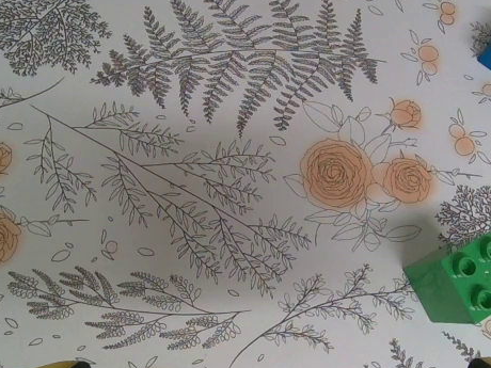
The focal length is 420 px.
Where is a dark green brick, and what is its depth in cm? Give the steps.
Pixel: (466, 280)
Edges: (451, 252), (486, 316)
Size in the image = √((486 - 451)² + (316 - 252)²) = 73 px
Physical size ≈ 3.2 cm
Distance = focal length × physical size / size in the image = 420 × 3.2 / 73 = 18.4 cm
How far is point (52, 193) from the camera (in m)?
0.204
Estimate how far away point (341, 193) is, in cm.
22.4
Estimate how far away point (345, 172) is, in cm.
22.7
